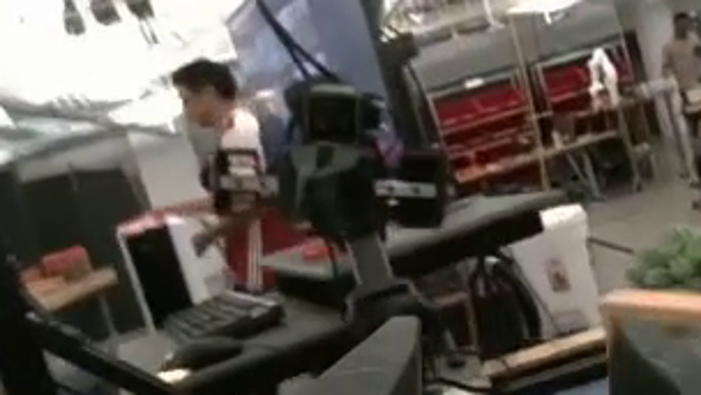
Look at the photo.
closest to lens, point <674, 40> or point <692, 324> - Point <692, 324>.
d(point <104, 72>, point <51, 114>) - 34 cm.
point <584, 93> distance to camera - 426 cm.
